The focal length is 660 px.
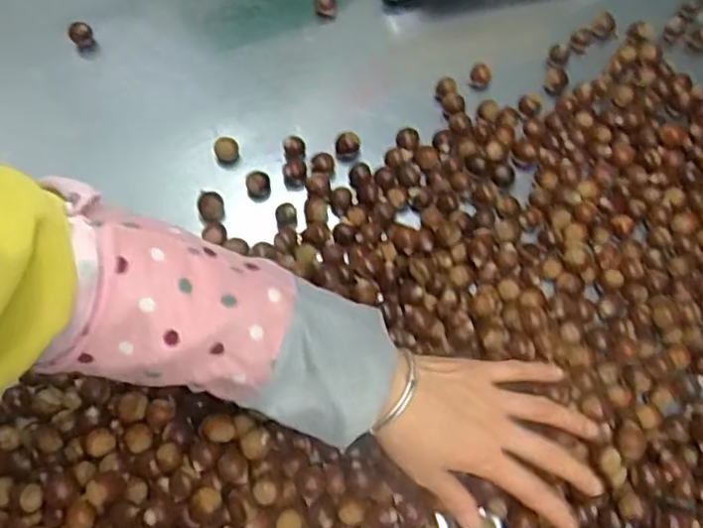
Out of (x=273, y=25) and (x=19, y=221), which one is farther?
(x=273, y=25)

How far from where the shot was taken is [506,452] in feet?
1.526

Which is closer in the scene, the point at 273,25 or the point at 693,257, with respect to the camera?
the point at 693,257

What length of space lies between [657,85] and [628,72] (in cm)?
3.4

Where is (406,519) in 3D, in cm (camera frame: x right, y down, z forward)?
(4.0, 18.5, 47.5)

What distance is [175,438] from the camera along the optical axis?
486 mm

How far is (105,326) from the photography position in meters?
0.347

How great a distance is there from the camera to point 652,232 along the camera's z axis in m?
0.595

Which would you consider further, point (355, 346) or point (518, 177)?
point (518, 177)

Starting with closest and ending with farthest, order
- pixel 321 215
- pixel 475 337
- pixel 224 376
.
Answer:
pixel 224 376
pixel 475 337
pixel 321 215

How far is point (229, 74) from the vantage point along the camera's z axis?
2.248ft

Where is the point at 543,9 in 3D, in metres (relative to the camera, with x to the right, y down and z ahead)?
(0.220, -0.292, 0.755)

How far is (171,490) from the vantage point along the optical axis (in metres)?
0.469

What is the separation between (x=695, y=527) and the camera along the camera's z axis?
479 mm

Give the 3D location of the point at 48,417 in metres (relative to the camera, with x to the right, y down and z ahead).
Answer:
(-0.235, 0.119, 0.511)

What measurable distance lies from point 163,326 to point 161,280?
25 mm

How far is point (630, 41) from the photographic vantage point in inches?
26.53

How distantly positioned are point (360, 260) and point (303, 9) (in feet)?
0.990

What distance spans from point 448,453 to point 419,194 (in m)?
0.245

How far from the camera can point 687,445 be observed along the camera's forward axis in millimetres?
521

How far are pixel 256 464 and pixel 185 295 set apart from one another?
18.2cm

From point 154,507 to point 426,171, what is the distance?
368 mm

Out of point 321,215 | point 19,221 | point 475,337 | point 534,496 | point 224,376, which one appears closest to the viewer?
point 19,221
